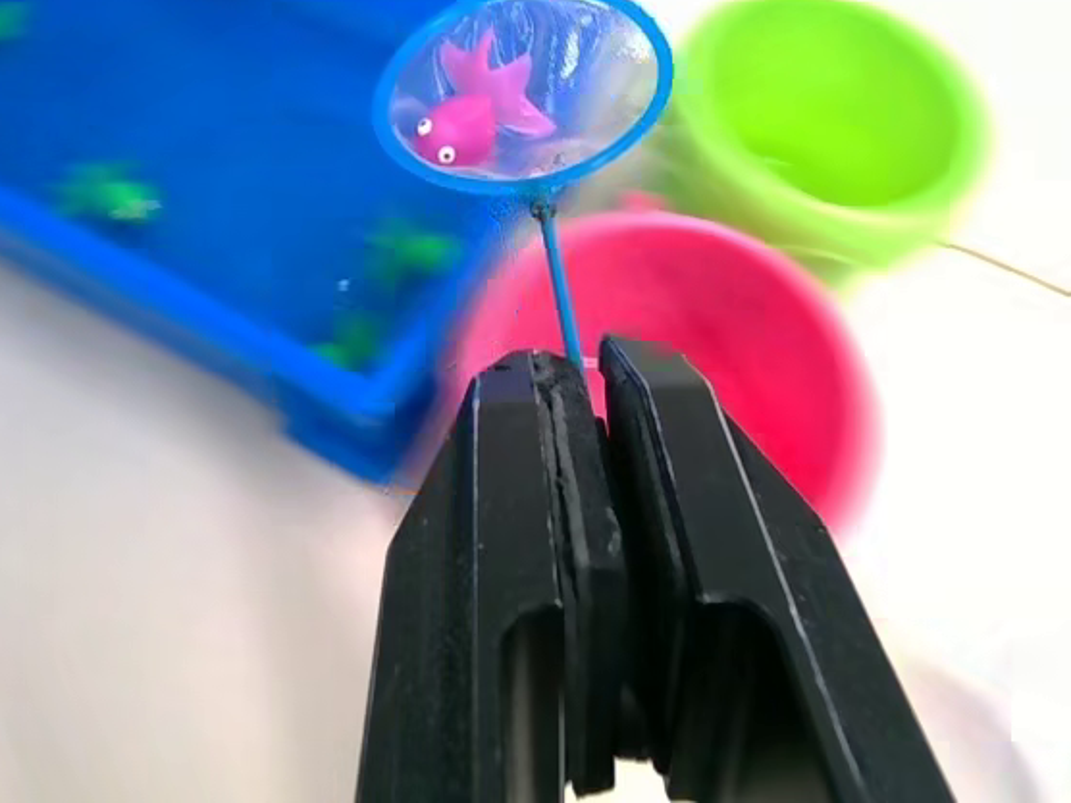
Q1. Suppose a light puff of air blows the pink toy fish at column 455, row 137 slightly toward the camera's left. Do the pink toy fish at column 455, row 137 and the green fish at column 101, row 191 end up further apart or closer together?
A1. Closer together

Q2. Suppose the image were accidentally flipped horizontally. Would the pink toy fish at column 455, row 137 then show up to the left or right of the green fish at column 101, row 191?
A2. Left

Q3. If the gripper always grabs whichever remaining object is closest to the camera, would it grab the green fish at column 101, row 191 later than the pink toy fish at column 455, row 137?
A3. Yes

Q4. Using a depth slice that isolates whichever of the green fish at column 101, row 191 and the pink toy fish at column 455, row 137 is nearer, would the slice contain the pink toy fish at column 455, row 137?
A4. Yes

